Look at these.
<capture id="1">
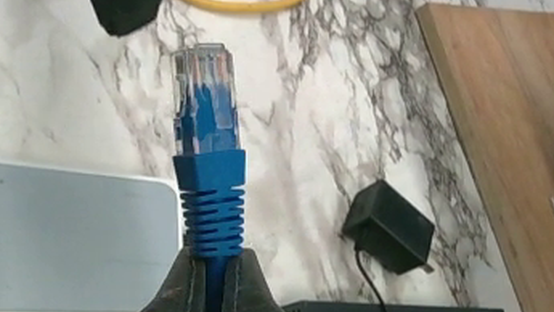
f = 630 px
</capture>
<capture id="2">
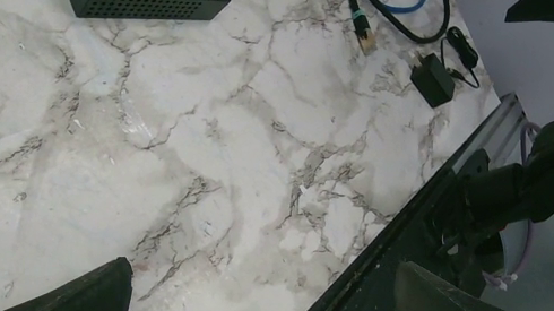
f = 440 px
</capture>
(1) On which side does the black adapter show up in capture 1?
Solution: right
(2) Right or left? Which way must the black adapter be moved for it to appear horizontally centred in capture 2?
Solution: left
